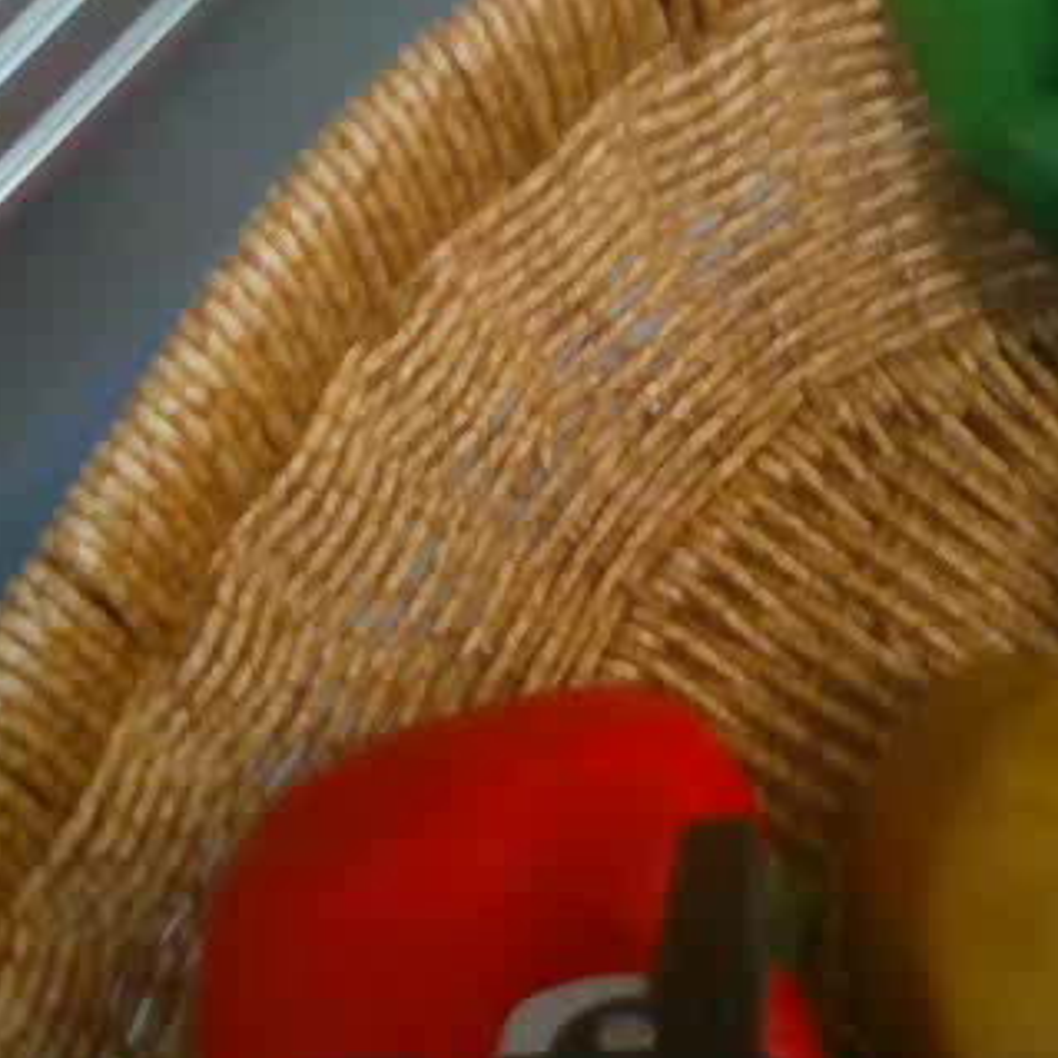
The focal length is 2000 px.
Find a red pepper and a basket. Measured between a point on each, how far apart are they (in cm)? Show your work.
Red pepper: pixel (479, 860), depth ≈ 21.5 cm
Basket: pixel (628, 356), depth ≈ 27.5 cm
Gap in the image plane ≈ 6.0 cm
Depth gap = 27.5 - 21.5 = 6.0 cm
Straight-line distance = sqrt(gap in the image plane^2 + depth gap^2) = sqrt(6.0^2 + 6.0^2) = 8.5 cm
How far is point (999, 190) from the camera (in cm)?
27.6
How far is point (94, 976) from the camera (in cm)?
23.6
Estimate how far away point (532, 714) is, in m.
0.238
